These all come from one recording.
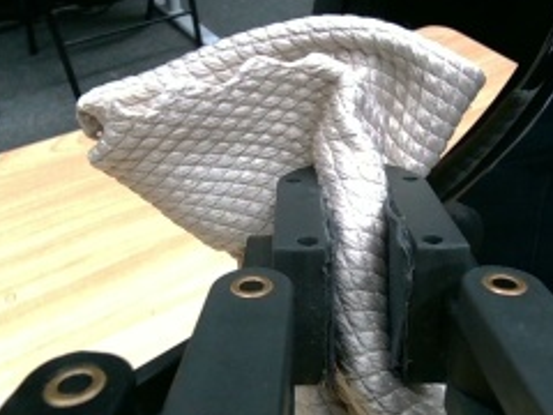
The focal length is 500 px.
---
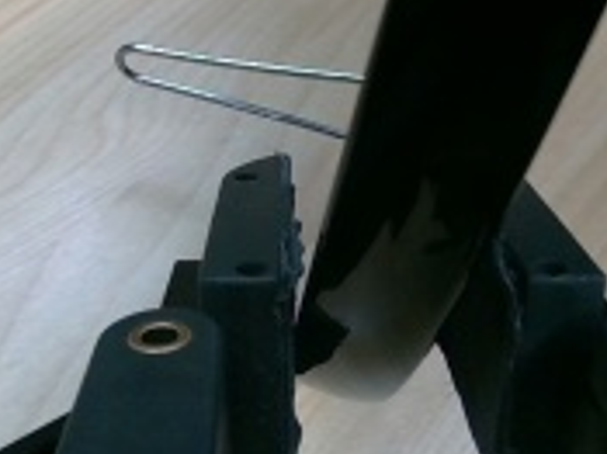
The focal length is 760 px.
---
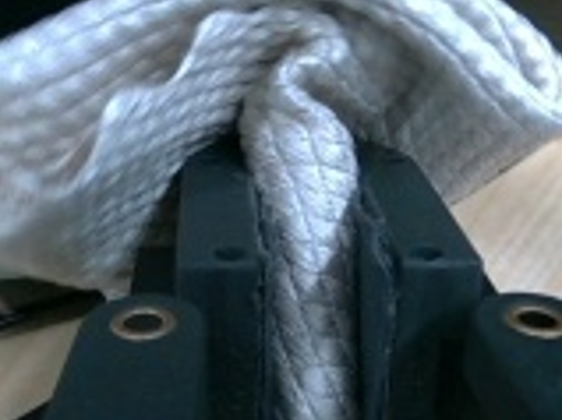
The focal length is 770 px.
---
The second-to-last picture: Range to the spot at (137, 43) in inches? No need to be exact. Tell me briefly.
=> The spot at (137, 43) sits about 10 inches away.
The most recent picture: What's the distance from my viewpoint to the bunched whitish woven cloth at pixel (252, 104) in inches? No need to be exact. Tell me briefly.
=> It's about 4 inches away.
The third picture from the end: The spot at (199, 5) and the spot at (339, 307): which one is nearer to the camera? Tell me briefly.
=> the spot at (339, 307)
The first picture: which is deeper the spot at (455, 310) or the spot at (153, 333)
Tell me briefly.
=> The spot at (153, 333) is the more distant one.
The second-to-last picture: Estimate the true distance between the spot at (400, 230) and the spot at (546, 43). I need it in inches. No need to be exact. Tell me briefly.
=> About 1 inch.
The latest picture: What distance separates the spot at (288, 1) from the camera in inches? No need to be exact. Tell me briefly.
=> 4 inches, roughly.
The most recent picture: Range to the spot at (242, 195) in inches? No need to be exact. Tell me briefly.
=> It's 4 inches away.
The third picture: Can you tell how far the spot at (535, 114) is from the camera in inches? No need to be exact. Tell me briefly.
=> Around 4 inches.
